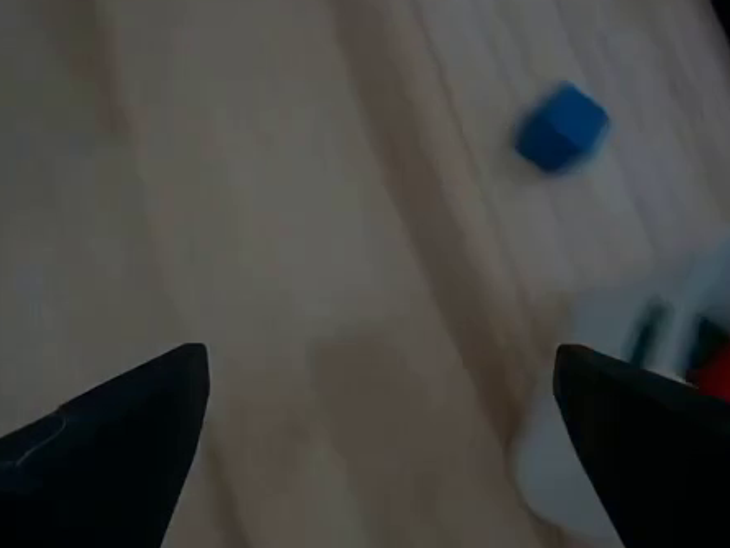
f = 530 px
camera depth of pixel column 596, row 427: 0.094 meters.
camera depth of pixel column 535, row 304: 0.274 meters.
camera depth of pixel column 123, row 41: 0.231 meters.
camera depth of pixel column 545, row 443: 0.246 meters.
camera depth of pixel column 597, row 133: 0.270 meters.
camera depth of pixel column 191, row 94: 0.237 meters.
